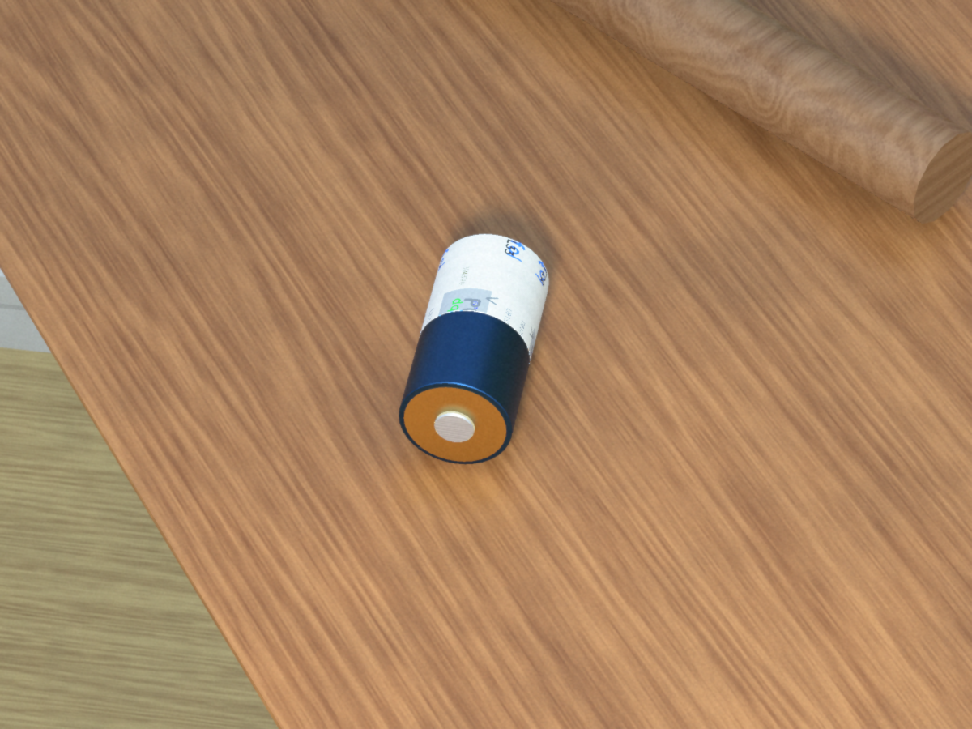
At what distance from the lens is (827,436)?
872 millimetres

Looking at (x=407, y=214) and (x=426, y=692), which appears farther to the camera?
(x=407, y=214)

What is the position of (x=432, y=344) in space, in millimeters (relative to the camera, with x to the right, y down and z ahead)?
(-12, -4, 860)

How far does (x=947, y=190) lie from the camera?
91.9 cm

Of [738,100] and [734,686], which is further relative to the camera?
[738,100]

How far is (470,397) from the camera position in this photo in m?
0.85

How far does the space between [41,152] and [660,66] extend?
156 mm

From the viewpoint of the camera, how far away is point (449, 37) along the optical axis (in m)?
0.97

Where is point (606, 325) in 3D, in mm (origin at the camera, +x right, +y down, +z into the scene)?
(28, -9, 898)

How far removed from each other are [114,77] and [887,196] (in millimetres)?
198

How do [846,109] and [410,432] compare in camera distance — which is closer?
[410,432]

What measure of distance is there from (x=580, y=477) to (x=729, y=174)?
0.11 metres

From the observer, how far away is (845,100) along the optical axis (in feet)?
3.01

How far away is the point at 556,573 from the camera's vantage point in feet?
2.76

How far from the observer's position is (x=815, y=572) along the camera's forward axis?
842 mm

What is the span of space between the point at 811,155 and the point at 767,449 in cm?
9.4

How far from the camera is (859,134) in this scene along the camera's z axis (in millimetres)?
915
